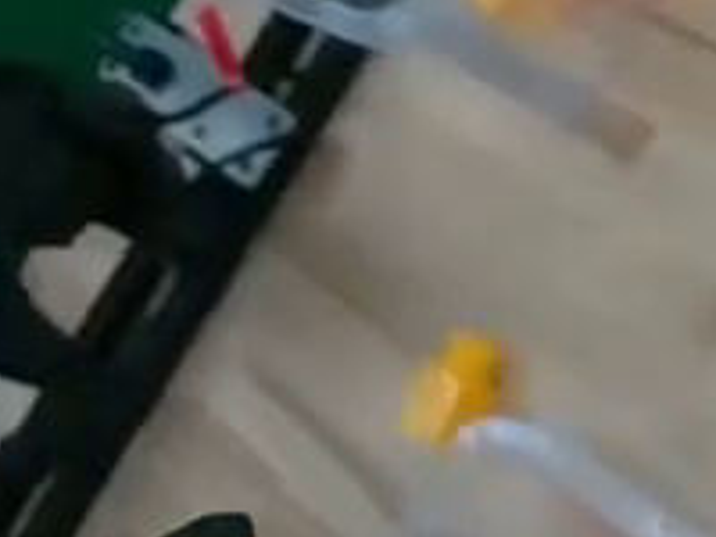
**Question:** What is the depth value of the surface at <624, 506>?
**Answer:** 51.1 cm

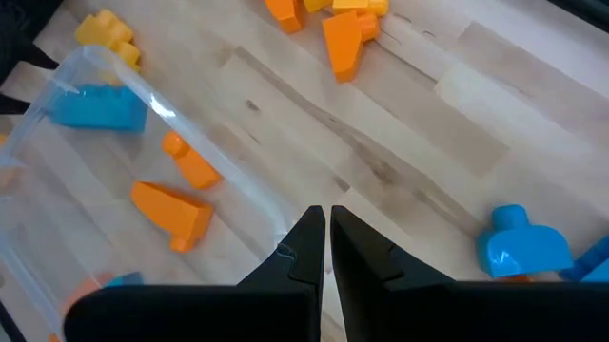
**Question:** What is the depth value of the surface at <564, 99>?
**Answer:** 29.6 cm

